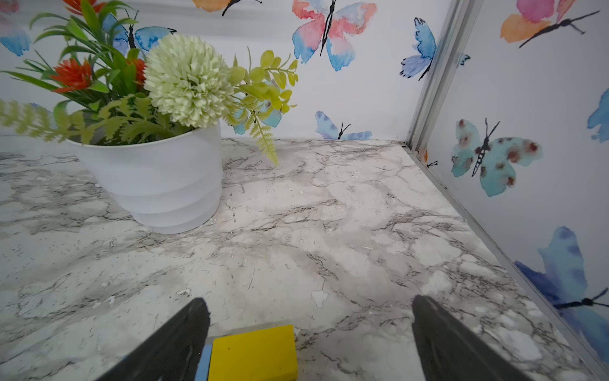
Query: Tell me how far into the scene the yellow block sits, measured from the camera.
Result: 6.0 in
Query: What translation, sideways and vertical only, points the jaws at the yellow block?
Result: 1.5 in left; 3.1 in down
